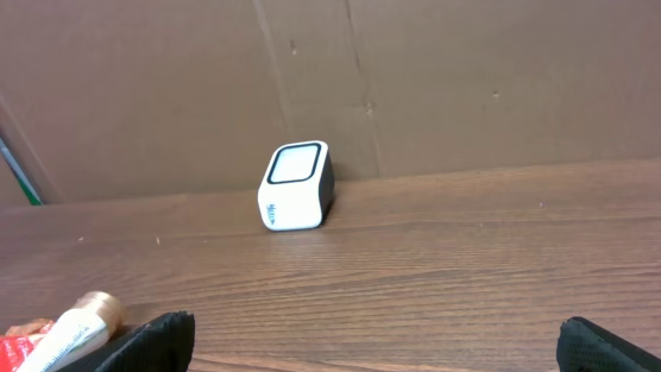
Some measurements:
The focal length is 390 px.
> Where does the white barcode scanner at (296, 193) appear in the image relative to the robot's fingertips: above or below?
The white barcode scanner at (296, 193) appears above the robot's fingertips in the image.
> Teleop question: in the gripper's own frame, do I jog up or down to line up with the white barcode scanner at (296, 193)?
Move down.
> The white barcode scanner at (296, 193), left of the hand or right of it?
Left for the white barcode scanner at (296, 193).
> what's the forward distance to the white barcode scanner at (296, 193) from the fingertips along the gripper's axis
Estimated 39.8 centimetres.
